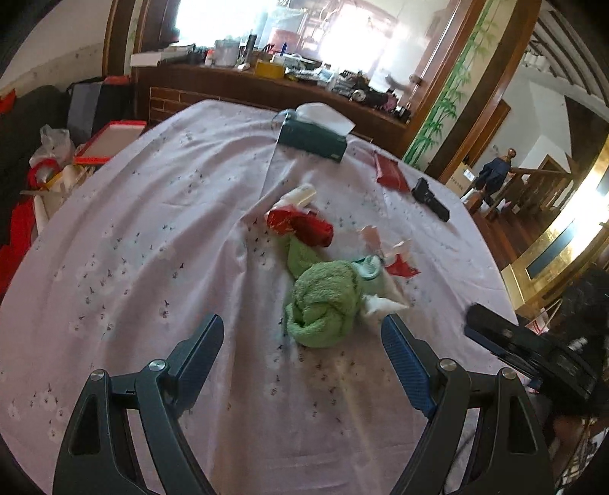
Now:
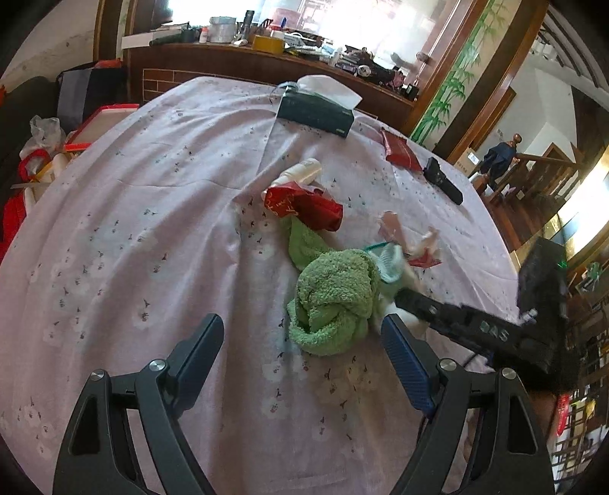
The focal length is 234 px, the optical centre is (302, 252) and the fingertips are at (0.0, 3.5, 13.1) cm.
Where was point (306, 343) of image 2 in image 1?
[301, 334]
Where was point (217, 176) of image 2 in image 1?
[225, 198]
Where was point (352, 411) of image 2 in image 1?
[340, 396]
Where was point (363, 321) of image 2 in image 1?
[348, 319]
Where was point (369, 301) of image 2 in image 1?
[352, 301]
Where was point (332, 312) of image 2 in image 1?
[321, 309]
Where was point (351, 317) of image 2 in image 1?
[338, 314]
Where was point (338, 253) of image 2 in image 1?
[327, 263]
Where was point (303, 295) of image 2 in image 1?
[298, 297]
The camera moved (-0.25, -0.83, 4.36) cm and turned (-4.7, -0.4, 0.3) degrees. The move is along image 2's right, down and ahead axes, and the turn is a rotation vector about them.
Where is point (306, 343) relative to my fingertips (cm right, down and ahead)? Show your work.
Same point in image 1: (301, 334)
Lens distortion: small
Without the rotation = (301, 334) rotated by (4.7, 0.4, -0.3) degrees = (303, 313)
Shift in y = 313 - 343 = -30 px
Pixels from centre = 313 - 252 = 61 px
Depth = (focal length · move down - pixels from centre · move ahead) / shift = (234 · (-0.83) - 61 · 4.36) / (-30) = (-194.22 - 265.96) / (-30) = -460.18 / (-30) = 15.3 cm
Right of the camera ≈ 0.3 cm
Down from the camera ≈ 6.2 cm
Offset = (right, down, depth) - fingertips = (0.3, 6.2, 15.3) - (0.0, 3.5, 13.1) = (0.3, 2.7, 2.2) cm
Is that point where the fingertips would close? no
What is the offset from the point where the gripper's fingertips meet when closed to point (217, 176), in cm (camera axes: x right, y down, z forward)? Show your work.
Same point in image 1: (225, 198)
Lens distortion: small
Without the rotation = (225, 198) rotated by (4.7, 0.4, -0.3) degrees = (225, 178)
Shift in x = 225 - 217 = 8 px, too small to triangulate
Depth by eye ≈ 26.1 cm
Right of the camera ≈ -10.4 cm
Down from the camera ≈ -9.3 cm
Offset = (right, down, depth) - fingertips = (-10.4, -9.3, 26.1) - (0.0, 3.5, 13.1) = (-10.4, -12.8, 13.0) cm
Is that point where the fingertips would close? no
